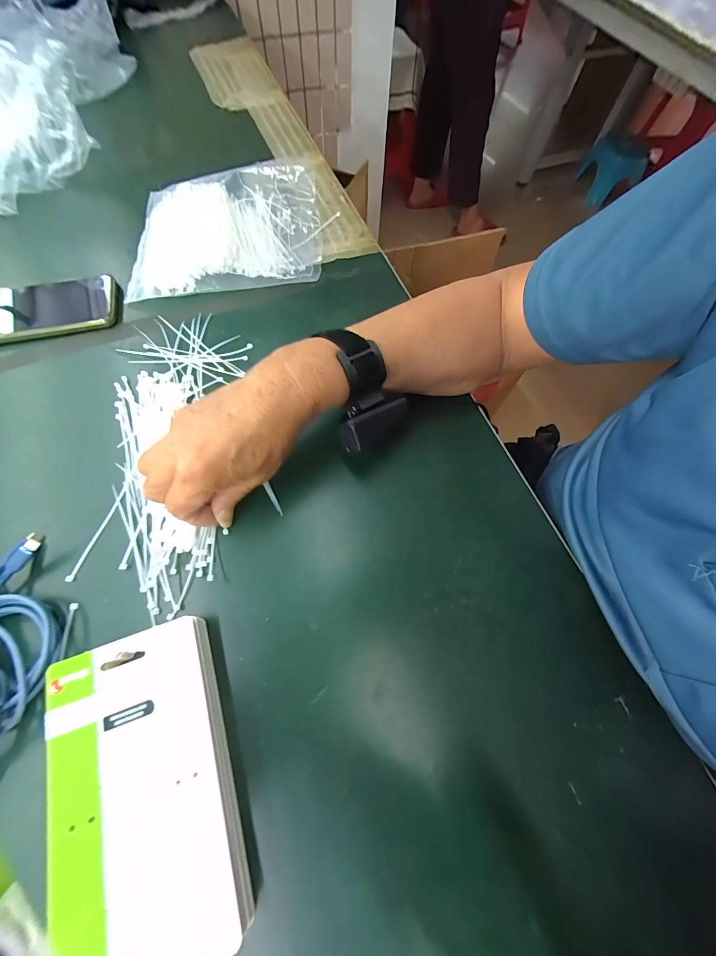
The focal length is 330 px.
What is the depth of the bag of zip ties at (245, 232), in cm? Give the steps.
Endpoints: (141, 236), (340, 213)
Physical span ≈ 24.6 cm
Span in pixels = sqrt((340 - 141)^2 + (236 - 213)^2) = 200 px
Distance from the camera = focal length * physical span / span in pixels = 330 * 24.6 / 200 = 40.6 cm
